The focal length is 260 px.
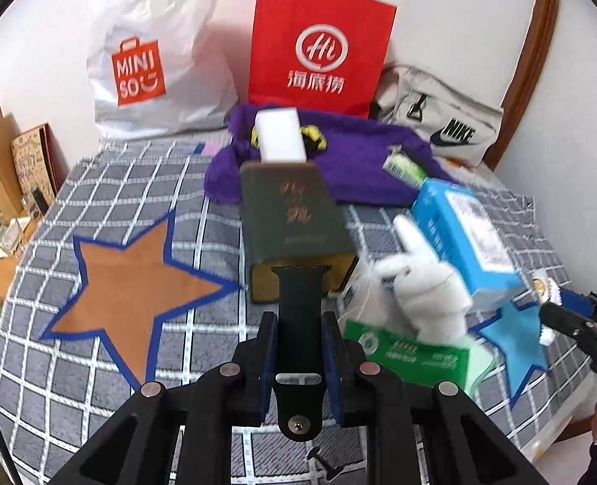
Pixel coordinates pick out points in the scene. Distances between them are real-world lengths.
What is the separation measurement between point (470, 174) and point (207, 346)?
592mm

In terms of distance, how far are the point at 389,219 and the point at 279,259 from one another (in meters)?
0.192

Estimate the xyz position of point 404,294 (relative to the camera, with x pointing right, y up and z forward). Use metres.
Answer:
(0.089, -0.043, 0.203)

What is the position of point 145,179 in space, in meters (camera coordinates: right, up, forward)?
(-0.198, 0.084, 0.290)

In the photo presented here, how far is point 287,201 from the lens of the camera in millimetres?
205

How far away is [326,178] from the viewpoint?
285 millimetres

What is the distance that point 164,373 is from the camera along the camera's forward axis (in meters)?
0.155

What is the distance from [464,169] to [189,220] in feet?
1.844

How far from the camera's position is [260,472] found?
12.0 cm

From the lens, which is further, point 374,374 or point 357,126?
point 357,126

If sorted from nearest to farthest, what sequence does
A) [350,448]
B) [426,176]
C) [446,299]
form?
[350,448], [446,299], [426,176]

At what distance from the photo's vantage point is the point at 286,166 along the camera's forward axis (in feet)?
0.781

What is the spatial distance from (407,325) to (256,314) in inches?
5.00

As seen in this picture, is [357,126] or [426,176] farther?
[357,126]

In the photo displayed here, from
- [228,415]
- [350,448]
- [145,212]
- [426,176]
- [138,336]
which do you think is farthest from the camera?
[426,176]

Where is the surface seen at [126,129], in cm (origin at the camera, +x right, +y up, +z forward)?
(-28.4, 19.1, 33.1)

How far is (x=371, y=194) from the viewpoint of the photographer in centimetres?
29.8

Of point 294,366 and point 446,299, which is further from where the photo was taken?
point 446,299

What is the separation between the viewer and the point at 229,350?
7.02 inches

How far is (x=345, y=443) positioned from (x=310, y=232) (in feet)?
0.521

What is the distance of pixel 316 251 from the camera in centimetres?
17.6

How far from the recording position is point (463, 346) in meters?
0.186
